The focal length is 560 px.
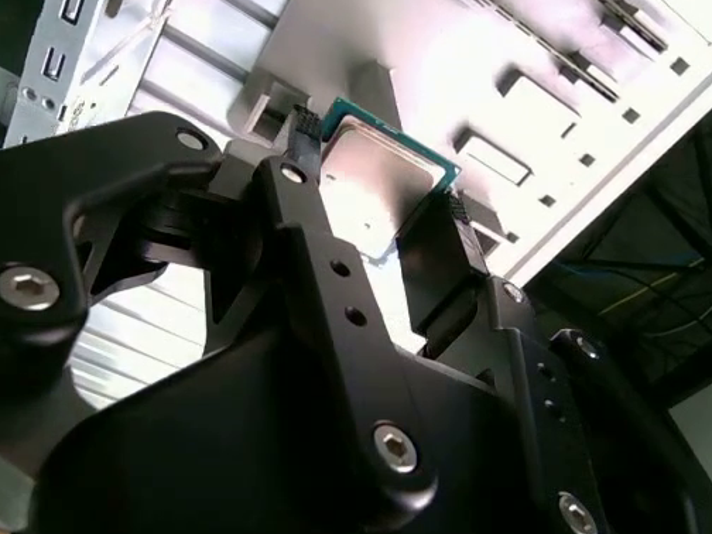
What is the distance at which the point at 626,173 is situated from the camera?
0.423 meters

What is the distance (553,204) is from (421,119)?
13.0 centimetres

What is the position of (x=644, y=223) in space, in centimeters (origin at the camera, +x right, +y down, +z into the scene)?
(71.7, -10.7, 142.0)

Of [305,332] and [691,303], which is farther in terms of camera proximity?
[691,303]

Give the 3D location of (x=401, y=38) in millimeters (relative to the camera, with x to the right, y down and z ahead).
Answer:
(28, -142, 354)

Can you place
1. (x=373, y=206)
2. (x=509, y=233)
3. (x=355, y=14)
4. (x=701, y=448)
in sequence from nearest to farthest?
(x=373, y=206) < (x=355, y=14) < (x=509, y=233) < (x=701, y=448)

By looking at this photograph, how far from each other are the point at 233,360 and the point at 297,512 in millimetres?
22

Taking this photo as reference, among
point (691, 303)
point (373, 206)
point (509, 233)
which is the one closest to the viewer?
point (373, 206)

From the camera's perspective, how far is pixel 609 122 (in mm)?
400

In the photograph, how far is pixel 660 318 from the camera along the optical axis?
5.323ft

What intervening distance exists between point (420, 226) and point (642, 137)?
32.1cm

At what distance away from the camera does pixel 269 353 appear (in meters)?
0.080

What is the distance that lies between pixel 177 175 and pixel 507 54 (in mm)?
314

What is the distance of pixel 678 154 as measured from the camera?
4.320 ft

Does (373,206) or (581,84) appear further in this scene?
(581,84)

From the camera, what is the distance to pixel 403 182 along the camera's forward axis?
0.153 metres

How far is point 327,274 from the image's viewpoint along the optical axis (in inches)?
3.47

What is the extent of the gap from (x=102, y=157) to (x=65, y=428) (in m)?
0.046

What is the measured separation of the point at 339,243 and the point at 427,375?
0.027m

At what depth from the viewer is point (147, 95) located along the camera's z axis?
14.68 inches

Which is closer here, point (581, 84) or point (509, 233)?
point (581, 84)

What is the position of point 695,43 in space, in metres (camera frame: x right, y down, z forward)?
(0.218, -0.144, 0.370)

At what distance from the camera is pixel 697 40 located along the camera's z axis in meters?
0.370
